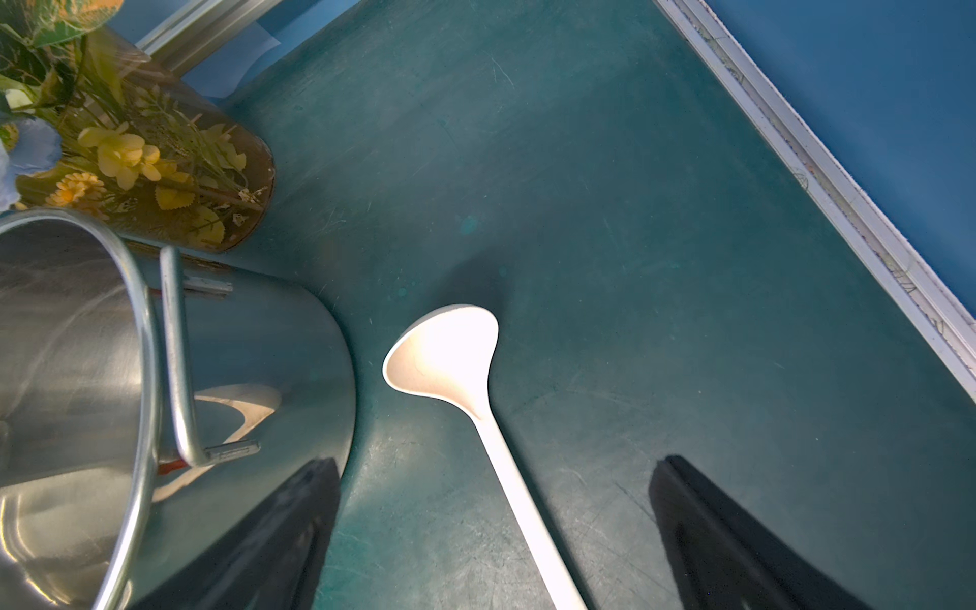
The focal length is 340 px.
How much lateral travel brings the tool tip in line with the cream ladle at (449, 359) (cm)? Left 3.2 centimetres.
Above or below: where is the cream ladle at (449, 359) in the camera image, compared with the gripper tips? Above.
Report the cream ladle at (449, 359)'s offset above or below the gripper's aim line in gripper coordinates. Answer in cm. Down 7.6 centimetres.
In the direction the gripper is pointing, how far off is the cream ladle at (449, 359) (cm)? Roughly 15.6 centimetres.
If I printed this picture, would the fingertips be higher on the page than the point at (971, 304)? No.
